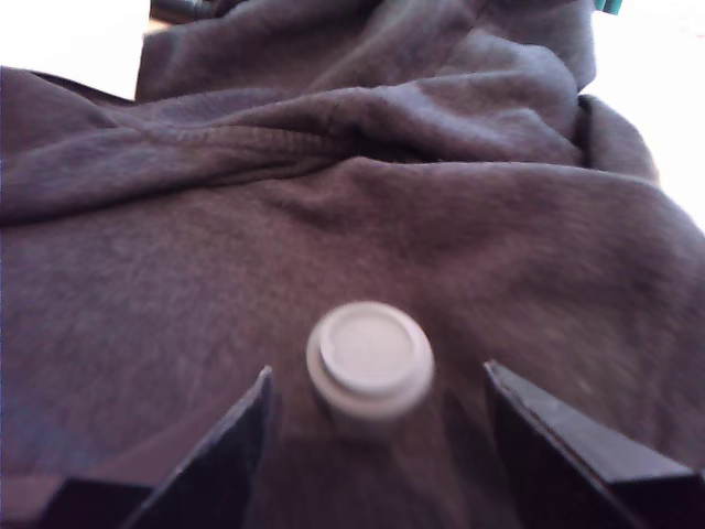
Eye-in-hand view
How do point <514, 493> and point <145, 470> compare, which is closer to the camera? point <145, 470>
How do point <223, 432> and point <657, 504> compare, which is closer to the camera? point <657, 504>
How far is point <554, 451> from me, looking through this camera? 93 mm
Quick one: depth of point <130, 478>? 79 mm
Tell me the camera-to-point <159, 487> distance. 78 mm
